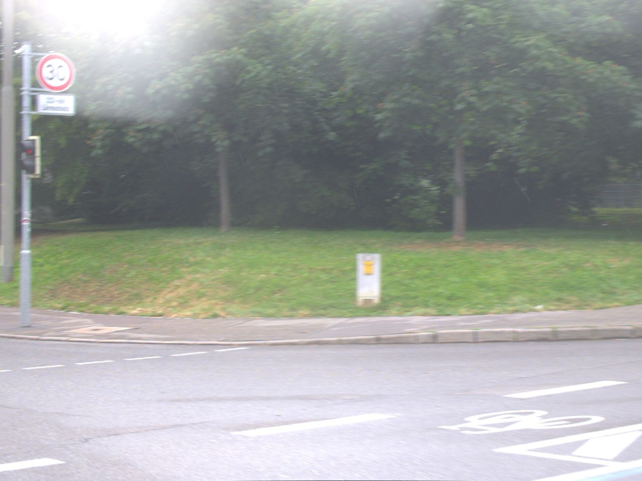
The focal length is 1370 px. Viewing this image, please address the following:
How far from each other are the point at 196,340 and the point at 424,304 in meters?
4.29

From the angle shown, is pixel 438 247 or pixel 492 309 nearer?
pixel 492 309

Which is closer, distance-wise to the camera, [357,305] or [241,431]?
[241,431]

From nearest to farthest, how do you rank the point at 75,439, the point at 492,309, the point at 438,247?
the point at 75,439 < the point at 492,309 < the point at 438,247

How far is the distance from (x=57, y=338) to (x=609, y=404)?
10.4 metres

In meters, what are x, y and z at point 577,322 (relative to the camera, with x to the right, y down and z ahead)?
(3.59, 1.14, 19.19)

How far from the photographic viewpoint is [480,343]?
58.5 feet

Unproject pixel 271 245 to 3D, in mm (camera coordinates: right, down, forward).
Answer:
(-1001, 109, 27677)

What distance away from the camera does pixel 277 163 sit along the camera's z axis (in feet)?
109

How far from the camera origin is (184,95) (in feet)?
97.6

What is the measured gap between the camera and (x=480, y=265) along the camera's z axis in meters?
23.6

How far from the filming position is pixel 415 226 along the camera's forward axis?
32.8 metres

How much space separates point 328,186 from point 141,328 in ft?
42.9

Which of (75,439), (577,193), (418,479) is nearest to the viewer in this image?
(418,479)

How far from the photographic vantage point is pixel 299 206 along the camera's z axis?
3366cm

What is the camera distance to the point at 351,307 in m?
21.8

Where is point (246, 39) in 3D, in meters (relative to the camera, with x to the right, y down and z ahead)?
(-1.60, -4.29, 29.60)

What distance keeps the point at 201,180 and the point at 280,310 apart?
16.2m

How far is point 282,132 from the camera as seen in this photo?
30.5 meters

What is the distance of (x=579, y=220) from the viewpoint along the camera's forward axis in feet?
131

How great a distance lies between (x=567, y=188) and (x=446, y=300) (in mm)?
14992

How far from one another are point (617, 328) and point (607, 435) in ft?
27.7
